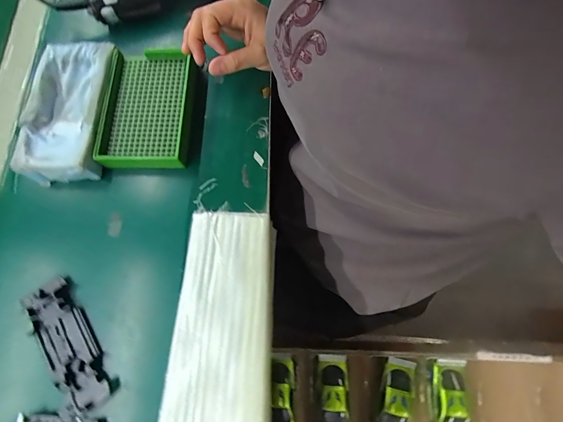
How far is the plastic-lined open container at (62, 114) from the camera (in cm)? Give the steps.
Endpoints: (63, 44), (49, 187)
True size ≈ 15.8 cm
Size in pixels = √((63 − 49)² + (187 − 44)²) = 144 px
Focal length ≈ 310 px
Depth = focal length × true size / size in pixels = 310 × 15.8 / 144 = 34.0 cm
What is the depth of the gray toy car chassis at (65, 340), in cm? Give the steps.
Endpoints: (49, 280), (103, 421)
True size ≈ 14.3 cm
Size in pixels = √((103 − 49)² + (421 − 280)²) = 151 px
Depth = focal length × true size / size in pixels = 310 × 14.3 / 151 = 29.4 cm
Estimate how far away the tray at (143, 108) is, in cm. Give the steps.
Endpoints: (146, 49), (146, 168)
True size ≈ 13.2 cm
Size in pixels = 168 − 49 = 119 px
Depth = focal length × true size / size in pixels = 310 × 13.2 / 119 = 34.4 cm
